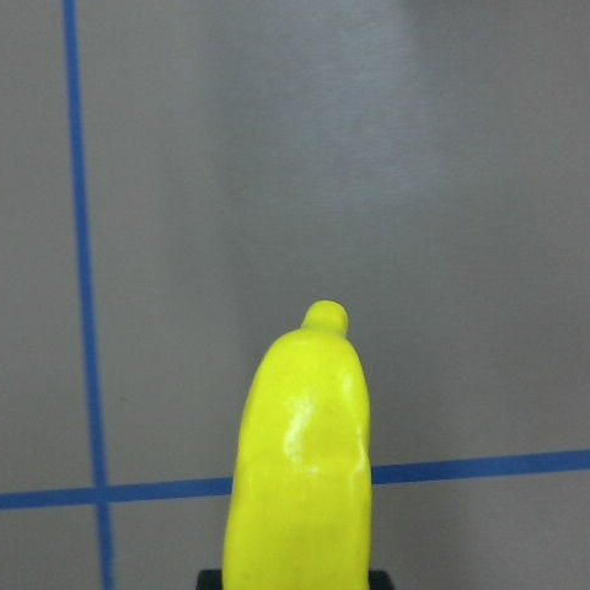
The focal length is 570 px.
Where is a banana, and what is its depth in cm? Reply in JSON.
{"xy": [299, 534], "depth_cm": 12.5}
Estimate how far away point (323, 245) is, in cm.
35.1
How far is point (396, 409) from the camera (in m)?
0.326
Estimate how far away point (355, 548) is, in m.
0.126
